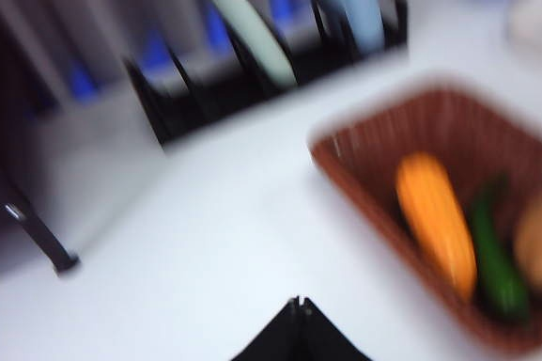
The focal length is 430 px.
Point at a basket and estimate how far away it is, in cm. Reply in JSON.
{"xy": [477, 145], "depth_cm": 46.9}
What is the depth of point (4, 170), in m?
0.39
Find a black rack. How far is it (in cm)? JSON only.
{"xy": [177, 115], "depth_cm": 63.3}
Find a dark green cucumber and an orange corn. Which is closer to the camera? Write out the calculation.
Dark green cucumber: pixel (501, 279), depth ≈ 33.6 cm
Orange corn: pixel (427, 199), depth ≈ 37.9 cm
Compare the depths: 33.6 < 37.9
Closer: dark green cucumber
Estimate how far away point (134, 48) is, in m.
0.72
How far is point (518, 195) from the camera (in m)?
0.43
